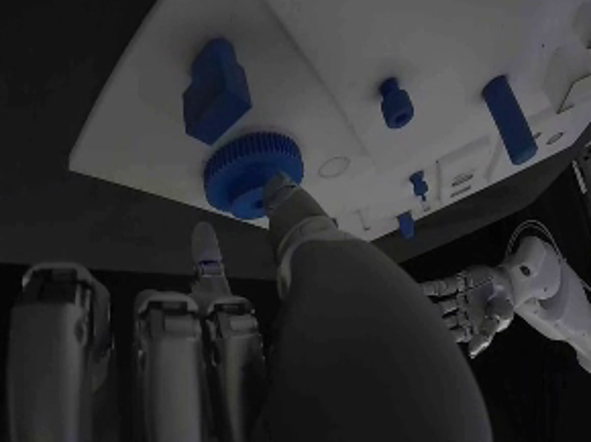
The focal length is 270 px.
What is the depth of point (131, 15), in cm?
7.5
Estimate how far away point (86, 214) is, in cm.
16.7
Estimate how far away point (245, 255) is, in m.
0.321
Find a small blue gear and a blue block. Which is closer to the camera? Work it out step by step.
Small blue gear: pixel (235, 180), depth ≈ 14.8 cm
Blue block: pixel (217, 94), depth ≈ 8.1 cm
Compare the depths: 8.1 < 14.8
Closer to the camera: blue block
